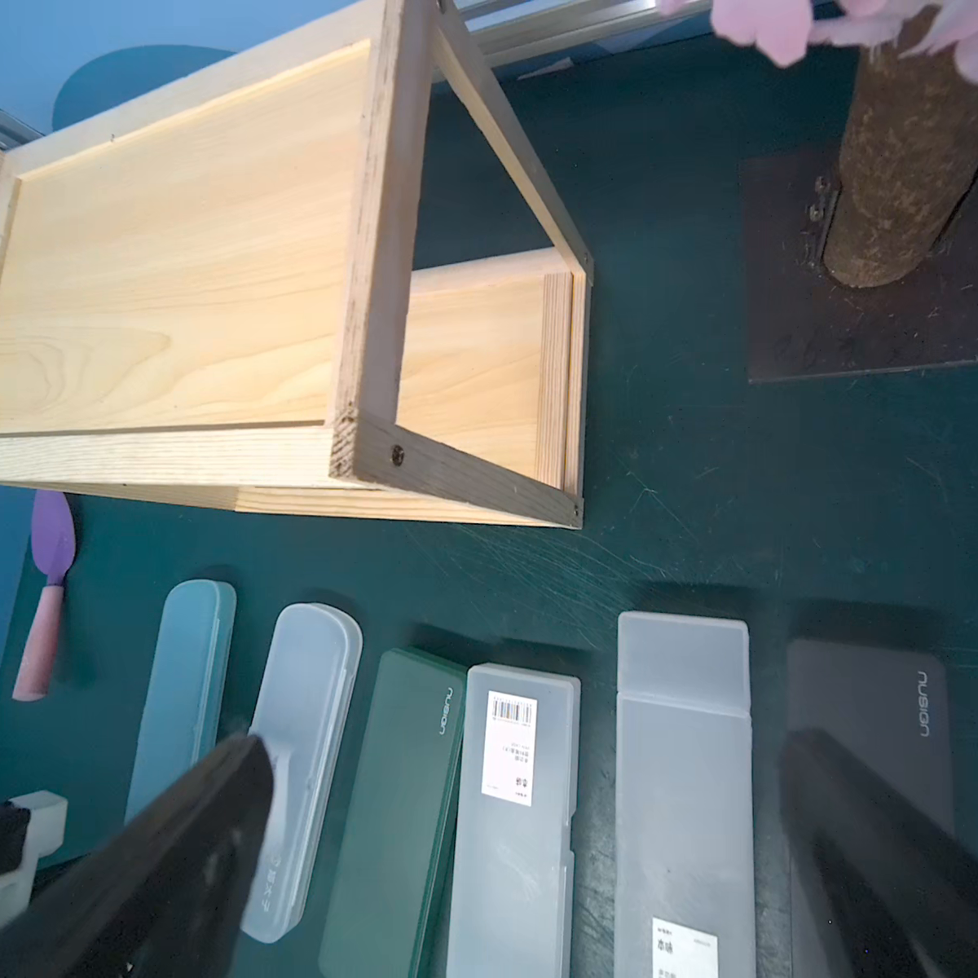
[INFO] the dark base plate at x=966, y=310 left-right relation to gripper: right
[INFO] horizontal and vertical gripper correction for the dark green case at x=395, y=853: 7.7 centimeters to the left / 28.2 centimeters down
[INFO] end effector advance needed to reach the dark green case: 15.4 centimeters
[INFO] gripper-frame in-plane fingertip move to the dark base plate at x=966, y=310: 24.5 centimeters to the right / 2.7 centimeters up
